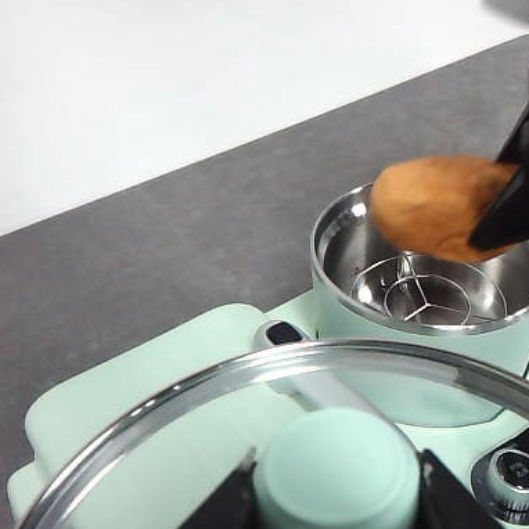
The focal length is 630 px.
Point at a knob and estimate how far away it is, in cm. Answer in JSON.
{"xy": [515, 477], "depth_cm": 35.2}
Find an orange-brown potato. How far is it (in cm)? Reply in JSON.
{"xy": [429, 202], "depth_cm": 37.1}
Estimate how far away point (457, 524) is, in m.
0.091
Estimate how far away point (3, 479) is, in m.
0.446
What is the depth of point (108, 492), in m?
0.340
